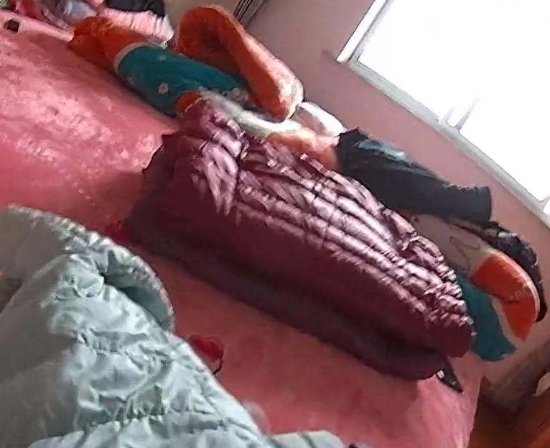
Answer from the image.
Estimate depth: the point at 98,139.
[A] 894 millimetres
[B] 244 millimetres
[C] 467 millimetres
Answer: A
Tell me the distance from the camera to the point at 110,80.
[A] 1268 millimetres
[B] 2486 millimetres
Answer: A
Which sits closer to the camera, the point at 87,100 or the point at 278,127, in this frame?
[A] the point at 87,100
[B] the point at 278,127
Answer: A
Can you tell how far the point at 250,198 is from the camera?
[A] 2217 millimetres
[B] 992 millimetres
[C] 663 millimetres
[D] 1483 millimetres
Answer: C
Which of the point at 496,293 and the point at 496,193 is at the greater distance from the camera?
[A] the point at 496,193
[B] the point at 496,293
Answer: A
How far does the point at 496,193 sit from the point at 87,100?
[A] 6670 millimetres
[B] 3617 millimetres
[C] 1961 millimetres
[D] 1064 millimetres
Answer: C
